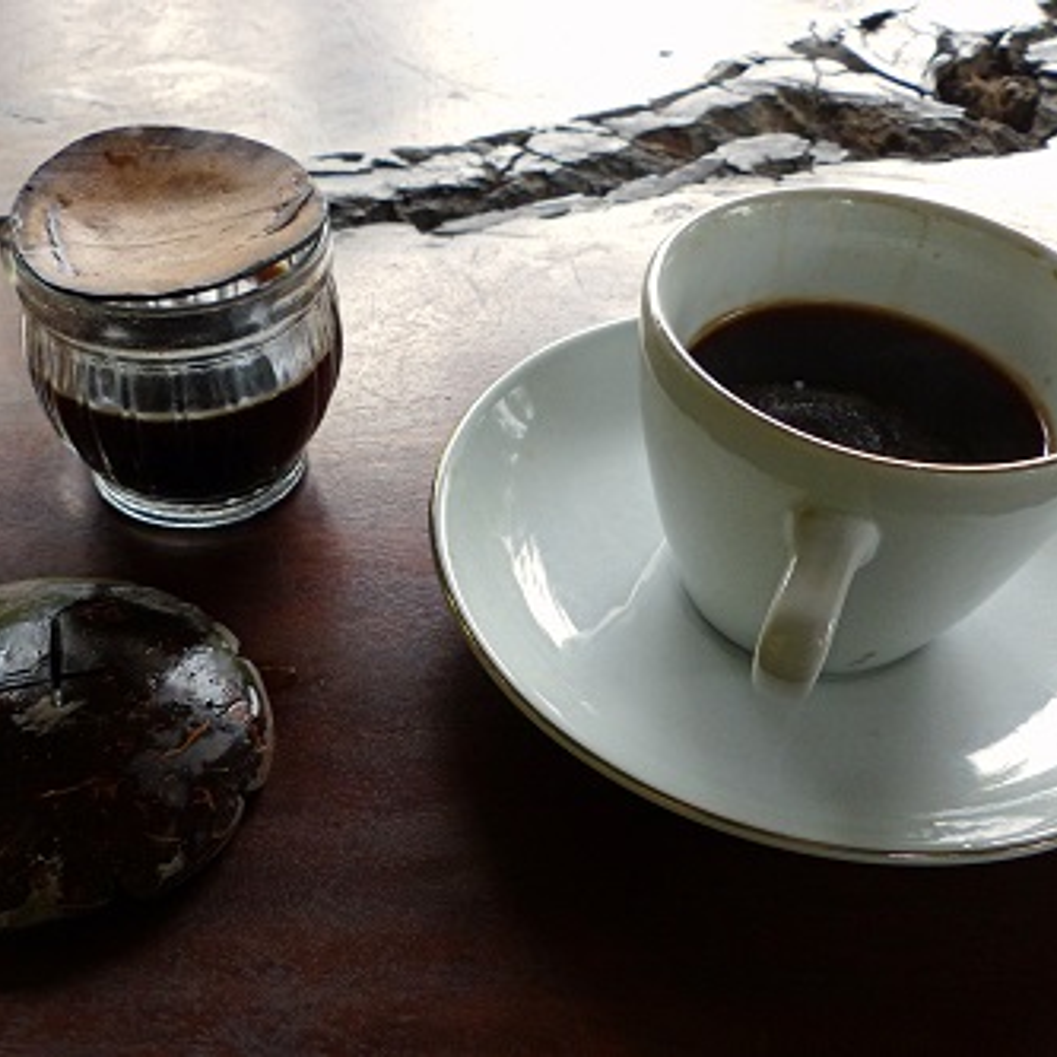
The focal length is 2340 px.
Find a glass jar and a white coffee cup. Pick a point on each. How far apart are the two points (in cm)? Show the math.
Glass jar: pixel (179, 319), depth ~ 44.7 cm
White coffee cup: pixel (845, 506), depth ~ 40.2 cm
Difference in the image plane ~ 12.5 cm
Depth difference = 44.7 - 40.2 = 4.5 cm
Straight-line distance = sqrt(difference in the image plane**2 + depth difference**2) = sqrt(12.5**2 + 4.5**2) = 13.3 cm
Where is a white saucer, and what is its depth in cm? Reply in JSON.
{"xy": [858, 741], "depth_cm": 42.8}
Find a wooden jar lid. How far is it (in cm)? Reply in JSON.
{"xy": [163, 214], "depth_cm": 46.6}
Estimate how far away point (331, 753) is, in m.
0.438
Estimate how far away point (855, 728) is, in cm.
43.1
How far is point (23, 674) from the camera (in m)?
0.424
